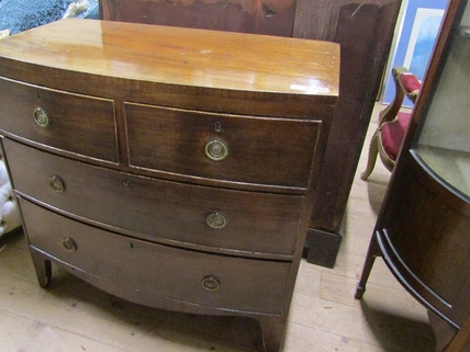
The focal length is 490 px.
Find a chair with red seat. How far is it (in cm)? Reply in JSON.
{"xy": [392, 123], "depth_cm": 206.9}
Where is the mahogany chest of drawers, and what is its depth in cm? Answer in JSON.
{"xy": [165, 158], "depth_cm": 120.7}
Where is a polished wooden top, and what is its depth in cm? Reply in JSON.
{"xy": [177, 55], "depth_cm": 126.7}
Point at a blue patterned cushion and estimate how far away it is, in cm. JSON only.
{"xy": [32, 8], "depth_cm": 190.9}
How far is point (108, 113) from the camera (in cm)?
119.3
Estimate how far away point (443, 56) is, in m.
1.30
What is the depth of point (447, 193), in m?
1.31
